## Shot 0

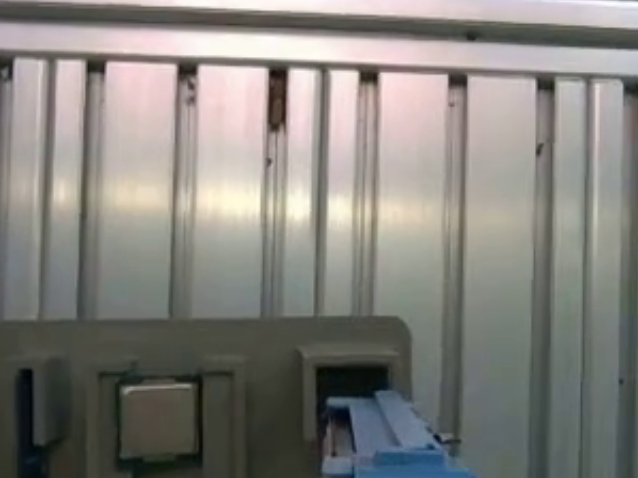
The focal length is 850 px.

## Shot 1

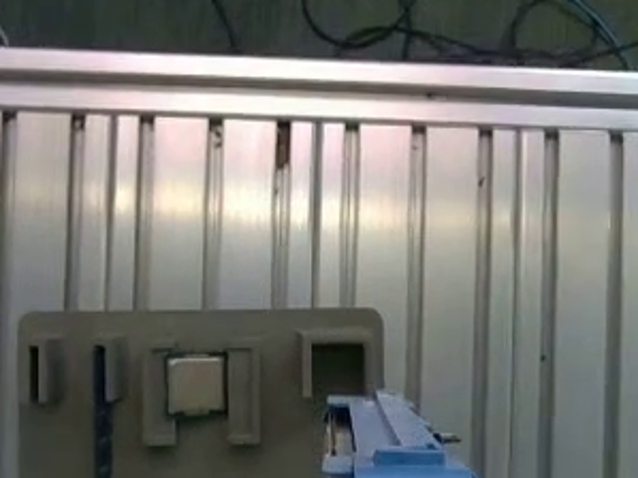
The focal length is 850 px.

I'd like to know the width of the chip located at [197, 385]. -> 3.2 cm.
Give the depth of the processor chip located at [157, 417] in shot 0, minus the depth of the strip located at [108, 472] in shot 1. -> -12.6 cm.
